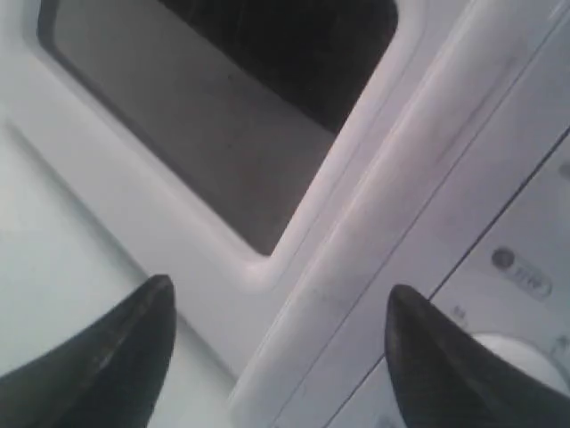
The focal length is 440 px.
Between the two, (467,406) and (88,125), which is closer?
(467,406)

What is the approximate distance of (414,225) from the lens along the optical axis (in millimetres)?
146

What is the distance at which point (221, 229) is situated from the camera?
0.227 m

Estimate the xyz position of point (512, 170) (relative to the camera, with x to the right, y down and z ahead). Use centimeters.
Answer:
(6.8, -0.7, 13.2)

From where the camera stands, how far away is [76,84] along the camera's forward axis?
29.9 cm

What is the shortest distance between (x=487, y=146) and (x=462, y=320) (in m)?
0.059

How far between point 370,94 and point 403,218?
0.142 feet

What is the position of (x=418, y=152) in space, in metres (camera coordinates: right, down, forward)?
(0.042, -0.013, 0.138)

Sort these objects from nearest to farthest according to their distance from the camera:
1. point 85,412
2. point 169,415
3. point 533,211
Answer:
point 85,412 → point 533,211 → point 169,415

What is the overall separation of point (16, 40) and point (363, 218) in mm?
299

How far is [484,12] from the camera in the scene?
12.2 cm

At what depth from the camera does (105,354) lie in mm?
76

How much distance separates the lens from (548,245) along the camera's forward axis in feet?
0.434

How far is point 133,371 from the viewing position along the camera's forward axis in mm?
87

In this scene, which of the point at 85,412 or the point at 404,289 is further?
the point at 404,289

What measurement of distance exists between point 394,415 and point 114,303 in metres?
0.163

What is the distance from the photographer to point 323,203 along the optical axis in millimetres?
170

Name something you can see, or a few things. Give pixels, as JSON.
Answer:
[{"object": "door", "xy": [161, 242]}]
